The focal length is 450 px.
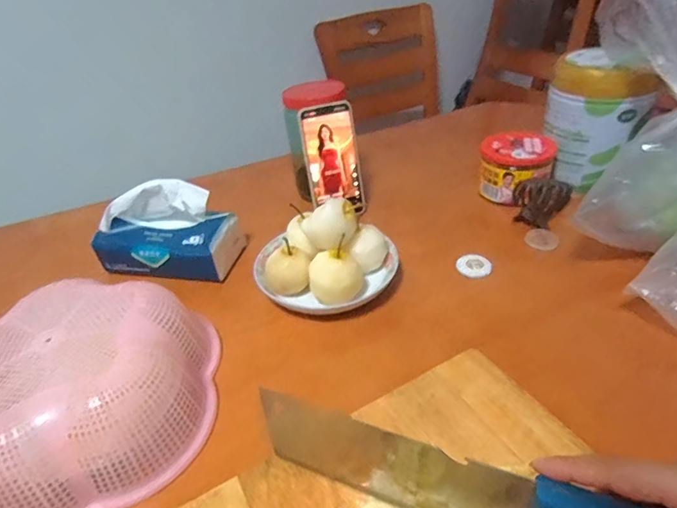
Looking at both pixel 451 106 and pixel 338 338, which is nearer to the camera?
pixel 338 338

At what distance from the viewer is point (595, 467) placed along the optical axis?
241 millimetres

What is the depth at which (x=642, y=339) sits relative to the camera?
0.46 metres

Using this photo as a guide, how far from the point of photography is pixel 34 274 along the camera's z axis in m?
0.65

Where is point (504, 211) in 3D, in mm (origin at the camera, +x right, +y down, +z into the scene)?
(236, -60, 653)

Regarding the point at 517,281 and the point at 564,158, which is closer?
the point at 517,281

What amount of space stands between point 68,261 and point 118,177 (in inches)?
34.10

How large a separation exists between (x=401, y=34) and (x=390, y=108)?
0.734 feet

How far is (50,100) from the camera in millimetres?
1288

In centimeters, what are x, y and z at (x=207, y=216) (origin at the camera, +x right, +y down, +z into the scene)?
(-17.0, -4.9, 58.6)

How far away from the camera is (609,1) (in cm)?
51.5

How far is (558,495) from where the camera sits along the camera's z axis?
0.819 feet

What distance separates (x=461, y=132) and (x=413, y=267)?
1.401 feet

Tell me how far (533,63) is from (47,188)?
60.78 inches

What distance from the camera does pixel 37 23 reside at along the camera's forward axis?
4.035ft

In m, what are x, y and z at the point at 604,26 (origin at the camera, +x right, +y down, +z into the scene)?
(0.315, -0.269, 0.547)

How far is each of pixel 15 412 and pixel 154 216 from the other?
31.7cm

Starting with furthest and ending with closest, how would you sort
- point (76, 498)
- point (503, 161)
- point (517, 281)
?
point (503, 161), point (517, 281), point (76, 498)

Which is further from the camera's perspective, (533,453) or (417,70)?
(417,70)

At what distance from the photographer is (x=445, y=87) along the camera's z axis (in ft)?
5.56

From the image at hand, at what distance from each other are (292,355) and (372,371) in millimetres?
86

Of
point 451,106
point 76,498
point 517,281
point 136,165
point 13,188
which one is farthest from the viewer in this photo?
point 451,106

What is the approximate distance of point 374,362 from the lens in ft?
1.50
